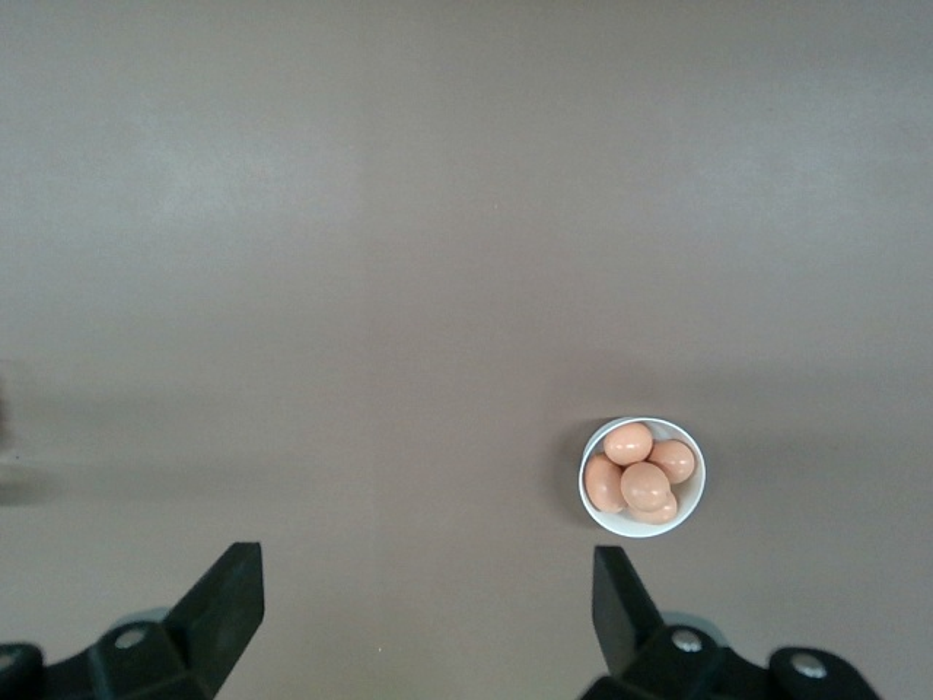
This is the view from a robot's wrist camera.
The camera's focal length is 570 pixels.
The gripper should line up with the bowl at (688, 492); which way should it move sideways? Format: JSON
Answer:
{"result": "right"}
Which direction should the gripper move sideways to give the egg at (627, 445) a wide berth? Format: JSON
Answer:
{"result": "left"}
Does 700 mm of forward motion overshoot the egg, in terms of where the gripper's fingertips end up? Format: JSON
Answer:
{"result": true}
